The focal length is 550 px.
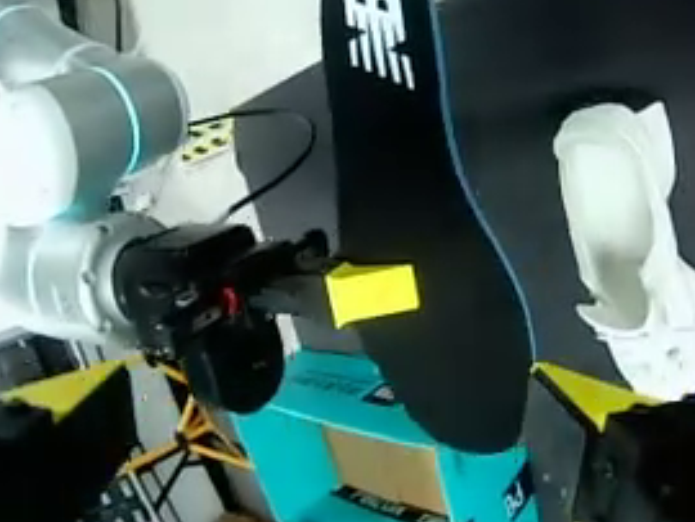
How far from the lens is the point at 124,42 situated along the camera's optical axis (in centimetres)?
255.6

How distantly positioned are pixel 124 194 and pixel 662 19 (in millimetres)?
3154

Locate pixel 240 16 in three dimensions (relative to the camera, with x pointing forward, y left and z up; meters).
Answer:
(1.876, 0.403, 0.919)

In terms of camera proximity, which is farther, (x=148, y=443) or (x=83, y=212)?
(x=148, y=443)

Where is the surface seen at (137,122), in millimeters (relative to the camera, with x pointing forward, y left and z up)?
(379, 159, 102)

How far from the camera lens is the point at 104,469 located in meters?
0.09

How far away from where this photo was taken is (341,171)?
25.5 centimetres

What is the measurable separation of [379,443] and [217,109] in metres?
1.74

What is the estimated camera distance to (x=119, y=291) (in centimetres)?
31.5

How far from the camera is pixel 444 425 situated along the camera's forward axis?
27.0cm

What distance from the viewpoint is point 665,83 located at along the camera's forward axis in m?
0.39

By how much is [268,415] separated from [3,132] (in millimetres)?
644

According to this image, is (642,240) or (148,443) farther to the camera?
(148,443)

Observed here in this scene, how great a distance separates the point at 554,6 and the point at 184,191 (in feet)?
7.82

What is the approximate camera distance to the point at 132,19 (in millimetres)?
2423

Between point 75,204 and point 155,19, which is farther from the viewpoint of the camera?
point 155,19

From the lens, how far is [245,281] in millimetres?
282

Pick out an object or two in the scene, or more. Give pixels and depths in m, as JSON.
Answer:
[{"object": "insole", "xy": [402, 196], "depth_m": 0.241}, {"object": "shoe", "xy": [631, 245], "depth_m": 0.393}]
